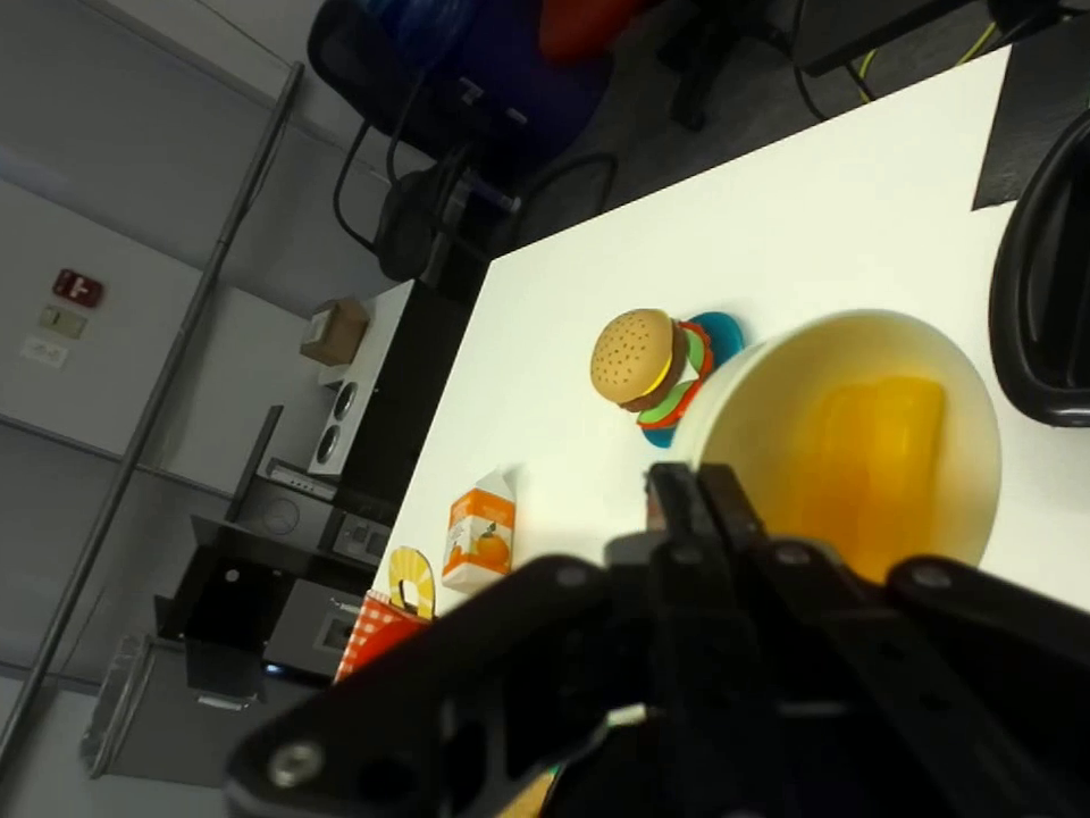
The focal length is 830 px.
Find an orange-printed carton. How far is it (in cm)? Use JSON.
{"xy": [481, 512], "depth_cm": 66.8}
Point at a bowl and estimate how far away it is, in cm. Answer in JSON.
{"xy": [871, 344], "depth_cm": 19.5}
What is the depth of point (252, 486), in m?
2.583
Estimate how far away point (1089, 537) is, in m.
0.321
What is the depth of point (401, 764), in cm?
8.8
